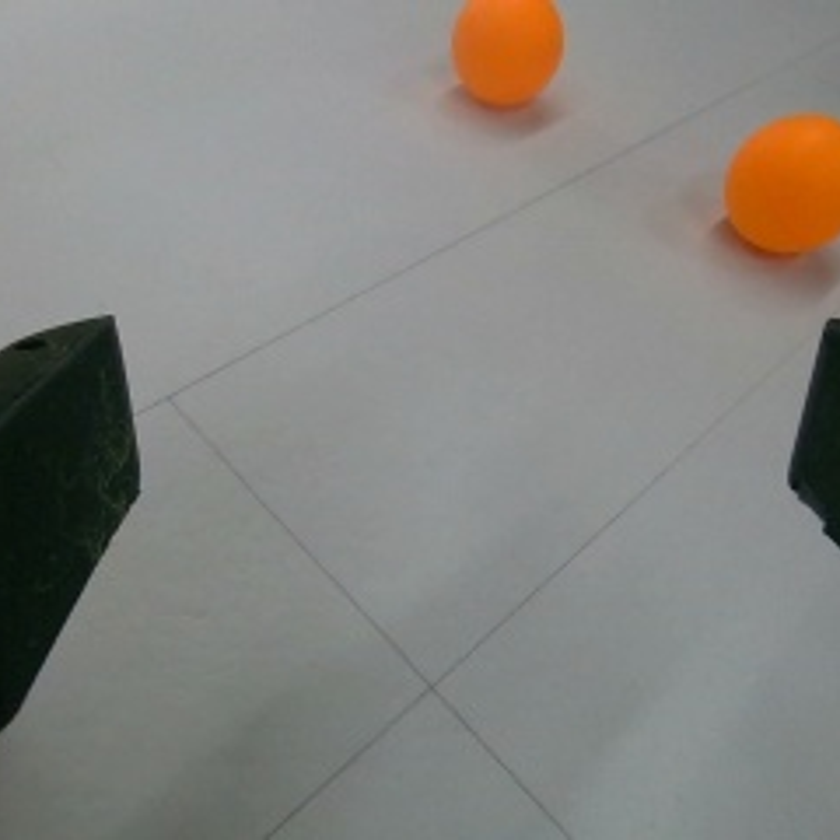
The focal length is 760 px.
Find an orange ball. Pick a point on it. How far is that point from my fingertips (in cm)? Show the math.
Where the fingertips would meet: at (449, 387), depth ~ 10.8 cm
Orange ball: at (799, 176), depth ~ 21.4 cm
Ahead = object depth - fingertip depth = 21.4 - 10.8 = 10.6 cm
Right of the fingertips ~ 10.4 cm
Down from the fingertips ~ -6.4 cm
Straight-line distance = sqrt(ahead**2 + right**2 + down**2) = sqrt(10.6**2 + 10.4**2 + (-6.4)**2) = 16.2 cm
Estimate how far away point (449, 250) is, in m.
0.227
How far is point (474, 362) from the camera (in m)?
0.198
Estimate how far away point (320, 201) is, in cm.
23.6
